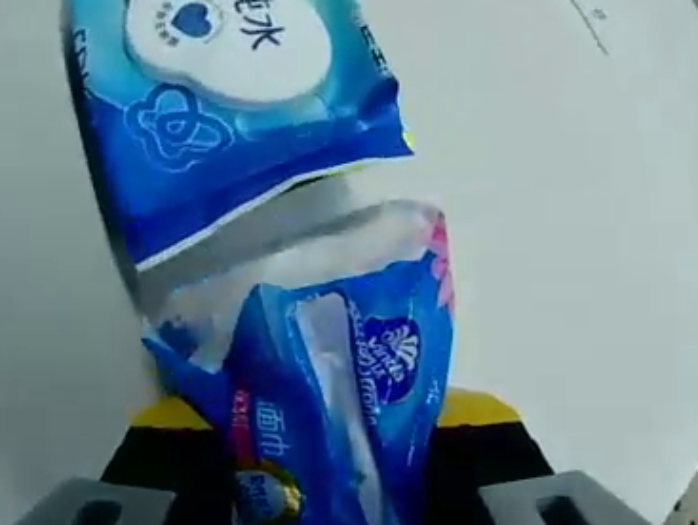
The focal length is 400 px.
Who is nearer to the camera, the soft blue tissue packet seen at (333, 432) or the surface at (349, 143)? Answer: The soft blue tissue packet seen at (333, 432).
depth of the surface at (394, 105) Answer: 13.1 centimetres.
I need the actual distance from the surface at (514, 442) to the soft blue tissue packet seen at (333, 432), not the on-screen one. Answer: 3.9 centimetres.
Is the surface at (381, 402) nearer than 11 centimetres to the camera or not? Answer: Yes.
